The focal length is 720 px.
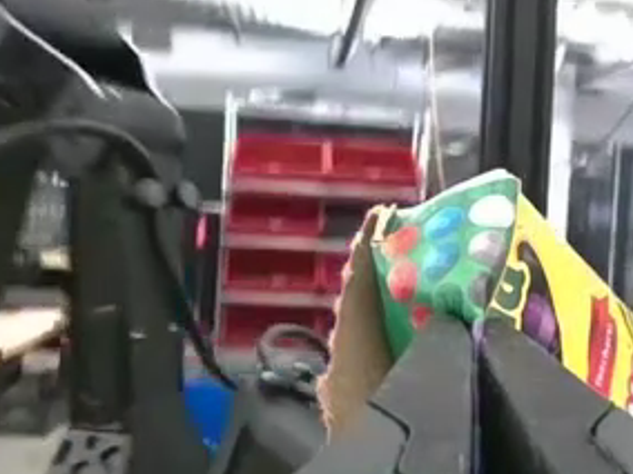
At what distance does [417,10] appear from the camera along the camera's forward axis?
14.873 feet

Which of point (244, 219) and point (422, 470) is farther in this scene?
point (244, 219)

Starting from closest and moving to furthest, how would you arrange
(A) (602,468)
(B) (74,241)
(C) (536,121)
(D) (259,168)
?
(A) (602,468)
(B) (74,241)
(C) (536,121)
(D) (259,168)

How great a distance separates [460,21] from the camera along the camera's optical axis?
14.682ft

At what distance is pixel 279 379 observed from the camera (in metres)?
0.316

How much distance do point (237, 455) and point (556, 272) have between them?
7.84 inches

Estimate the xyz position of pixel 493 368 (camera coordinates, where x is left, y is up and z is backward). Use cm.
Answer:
(-2.1, -1.6, -8.4)

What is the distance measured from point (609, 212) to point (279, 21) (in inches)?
98.32

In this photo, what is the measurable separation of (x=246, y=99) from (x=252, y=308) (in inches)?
53.87

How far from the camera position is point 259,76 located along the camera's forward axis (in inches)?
185.59

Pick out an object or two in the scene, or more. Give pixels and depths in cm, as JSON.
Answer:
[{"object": "packet", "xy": [544, 301], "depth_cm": 11.3}]

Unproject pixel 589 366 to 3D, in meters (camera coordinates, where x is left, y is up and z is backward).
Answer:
(-0.046, -0.022, -0.116)

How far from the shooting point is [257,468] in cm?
27.7

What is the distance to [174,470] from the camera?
33.5cm

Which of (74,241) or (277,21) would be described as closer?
(74,241)

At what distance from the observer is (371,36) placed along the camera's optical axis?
4.613 m

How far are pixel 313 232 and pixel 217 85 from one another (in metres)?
1.234

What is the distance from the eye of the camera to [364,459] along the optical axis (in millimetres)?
65
